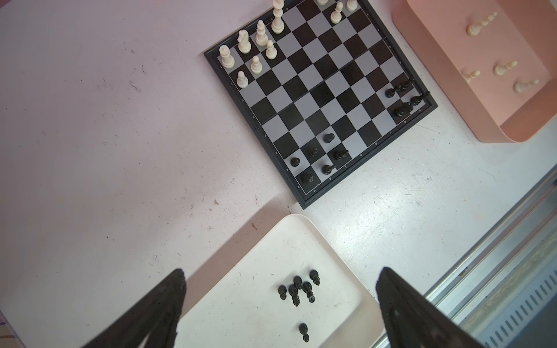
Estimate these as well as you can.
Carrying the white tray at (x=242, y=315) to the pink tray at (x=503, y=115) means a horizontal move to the right in the frame.
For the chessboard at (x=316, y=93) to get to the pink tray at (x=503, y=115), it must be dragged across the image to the right.
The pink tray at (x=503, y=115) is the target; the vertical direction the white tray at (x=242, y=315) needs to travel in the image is up.
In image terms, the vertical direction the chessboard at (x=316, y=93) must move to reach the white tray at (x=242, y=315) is down.
